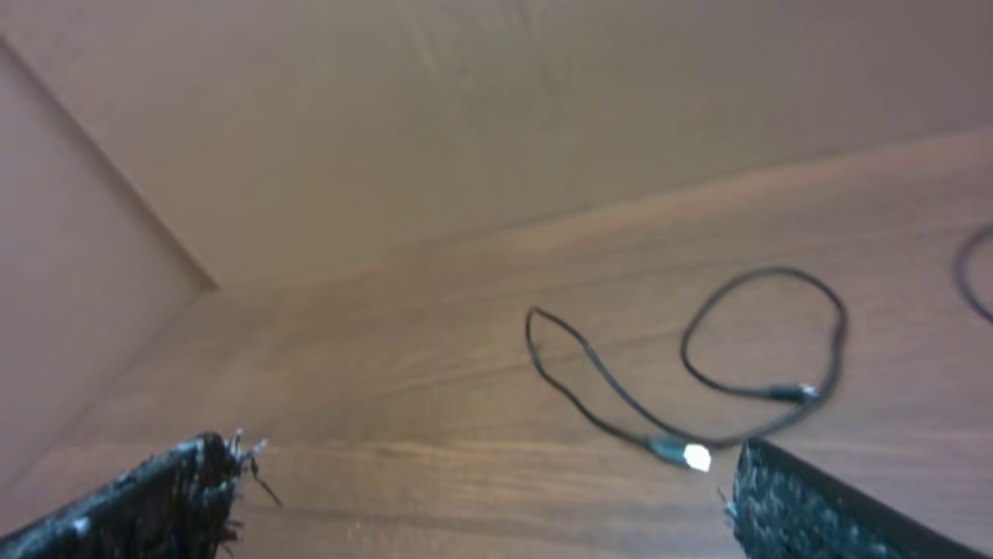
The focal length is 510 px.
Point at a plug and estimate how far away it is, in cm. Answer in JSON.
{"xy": [688, 455], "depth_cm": 37.8}
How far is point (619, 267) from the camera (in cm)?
58.4
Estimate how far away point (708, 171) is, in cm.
63.6
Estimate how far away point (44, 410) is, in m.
0.85
